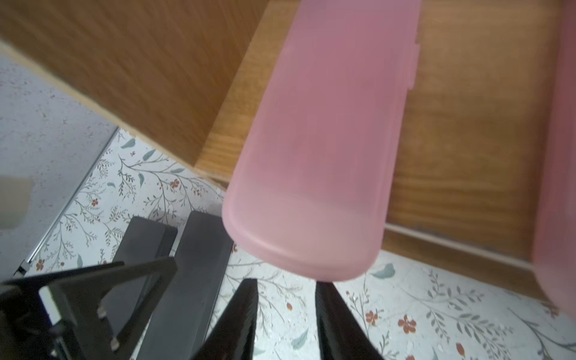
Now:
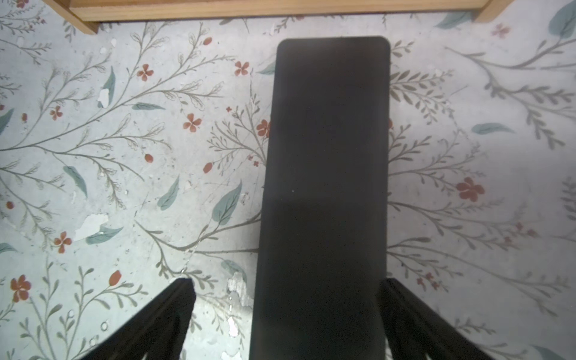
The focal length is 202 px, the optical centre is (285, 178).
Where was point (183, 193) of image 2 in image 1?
[307, 341]
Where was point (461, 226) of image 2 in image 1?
out of view
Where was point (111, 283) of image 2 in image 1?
out of view
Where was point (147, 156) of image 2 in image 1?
[286, 302]
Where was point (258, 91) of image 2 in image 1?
[368, 286]
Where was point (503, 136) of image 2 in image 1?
out of view
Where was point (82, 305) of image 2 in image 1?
out of view
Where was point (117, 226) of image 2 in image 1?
[260, 346]
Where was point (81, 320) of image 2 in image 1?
out of view
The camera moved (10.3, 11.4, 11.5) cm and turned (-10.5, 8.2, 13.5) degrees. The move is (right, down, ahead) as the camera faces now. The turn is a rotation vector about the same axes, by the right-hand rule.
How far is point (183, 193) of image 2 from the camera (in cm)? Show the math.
In image 1: (307, 341)
Lens distortion: small, but non-square pixels can throw off triangulation
Depth: about 15.2 cm
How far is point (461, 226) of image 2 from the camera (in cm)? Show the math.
In image 1: out of view, so can't triangulate
Depth: about 12.4 cm
